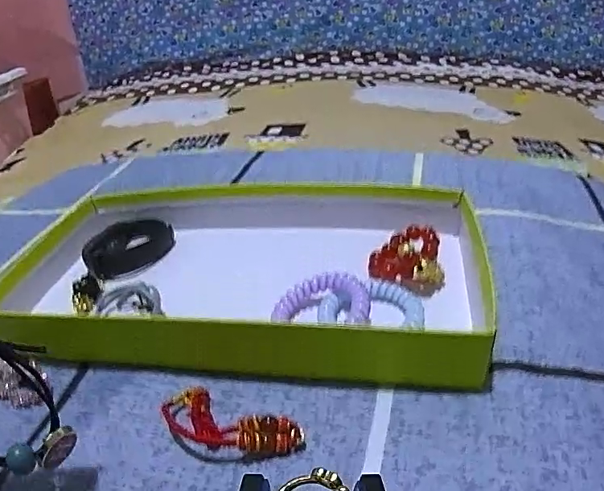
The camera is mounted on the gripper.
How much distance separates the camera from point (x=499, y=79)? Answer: 118.0 cm or so.
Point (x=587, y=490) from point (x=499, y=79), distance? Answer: Around 123.0 cm.
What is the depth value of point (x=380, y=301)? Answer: About 26.3 cm from the camera.
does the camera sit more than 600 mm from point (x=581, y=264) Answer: no
